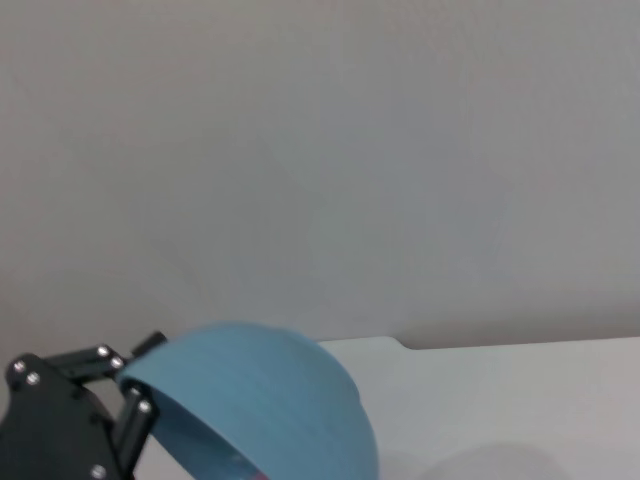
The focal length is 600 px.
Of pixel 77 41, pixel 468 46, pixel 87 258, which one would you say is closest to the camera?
pixel 468 46

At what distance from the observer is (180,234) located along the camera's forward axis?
67.8 cm

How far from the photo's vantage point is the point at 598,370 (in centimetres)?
45.4

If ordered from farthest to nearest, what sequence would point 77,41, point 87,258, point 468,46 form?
point 87,258, point 77,41, point 468,46

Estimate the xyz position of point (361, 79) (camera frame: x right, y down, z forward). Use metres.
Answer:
(0.026, -0.121, 0.455)

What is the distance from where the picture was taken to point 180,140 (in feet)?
1.904

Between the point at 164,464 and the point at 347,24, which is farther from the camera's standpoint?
the point at 164,464

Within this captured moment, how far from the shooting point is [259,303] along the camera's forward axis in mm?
700

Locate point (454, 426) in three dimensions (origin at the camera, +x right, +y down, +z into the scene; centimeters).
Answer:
(10.2, 14.8, 48.5)

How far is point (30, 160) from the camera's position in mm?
711

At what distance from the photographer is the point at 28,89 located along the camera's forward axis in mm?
633

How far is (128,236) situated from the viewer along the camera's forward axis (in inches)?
28.46

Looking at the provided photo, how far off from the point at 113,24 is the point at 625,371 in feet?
1.627

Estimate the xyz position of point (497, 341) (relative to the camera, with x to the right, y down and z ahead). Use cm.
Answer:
(15.9, 9.4, 56.8)

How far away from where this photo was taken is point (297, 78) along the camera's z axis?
479mm

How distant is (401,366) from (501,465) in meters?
0.171

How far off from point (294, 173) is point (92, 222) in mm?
319

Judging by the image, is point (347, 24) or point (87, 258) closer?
point (347, 24)

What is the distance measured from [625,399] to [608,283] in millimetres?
96

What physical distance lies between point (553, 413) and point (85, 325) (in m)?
0.707

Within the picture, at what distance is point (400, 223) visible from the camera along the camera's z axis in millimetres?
529

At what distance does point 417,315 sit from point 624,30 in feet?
1.036

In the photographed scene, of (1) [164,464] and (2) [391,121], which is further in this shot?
(1) [164,464]
